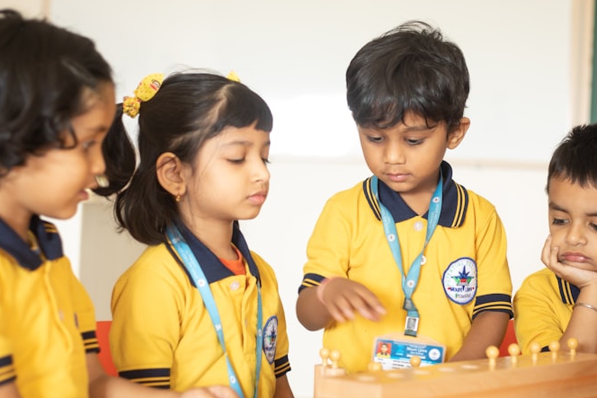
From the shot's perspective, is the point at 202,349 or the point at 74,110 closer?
the point at 74,110

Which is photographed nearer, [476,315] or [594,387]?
[594,387]

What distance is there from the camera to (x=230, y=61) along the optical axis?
4.05 meters

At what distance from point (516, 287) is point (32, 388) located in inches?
110

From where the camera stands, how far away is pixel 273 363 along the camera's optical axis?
84.4 inches

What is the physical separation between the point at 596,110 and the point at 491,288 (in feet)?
6.04

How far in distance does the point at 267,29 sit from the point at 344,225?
200 cm

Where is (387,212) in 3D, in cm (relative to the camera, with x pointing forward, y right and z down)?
(221, 21, 3)

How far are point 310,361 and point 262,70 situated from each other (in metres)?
1.29

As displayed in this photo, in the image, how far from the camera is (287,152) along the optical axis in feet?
13.2

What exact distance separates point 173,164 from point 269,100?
6.61ft

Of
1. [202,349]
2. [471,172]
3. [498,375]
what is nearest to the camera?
[498,375]

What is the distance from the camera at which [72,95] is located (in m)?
1.42

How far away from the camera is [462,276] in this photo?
7.17 ft

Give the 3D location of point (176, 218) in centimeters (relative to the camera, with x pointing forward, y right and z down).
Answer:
(204, -27, 4)

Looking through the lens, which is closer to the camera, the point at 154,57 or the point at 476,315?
the point at 476,315

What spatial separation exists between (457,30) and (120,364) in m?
2.48

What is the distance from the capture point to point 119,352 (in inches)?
73.3

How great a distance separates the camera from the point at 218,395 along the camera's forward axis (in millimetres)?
1423

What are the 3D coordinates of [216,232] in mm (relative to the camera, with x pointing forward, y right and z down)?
(2060, -181, 73)

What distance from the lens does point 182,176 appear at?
2.05 meters

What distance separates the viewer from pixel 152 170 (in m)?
2.07

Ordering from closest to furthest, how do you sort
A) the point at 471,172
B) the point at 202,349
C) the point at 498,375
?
the point at 498,375, the point at 202,349, the point at 471,172
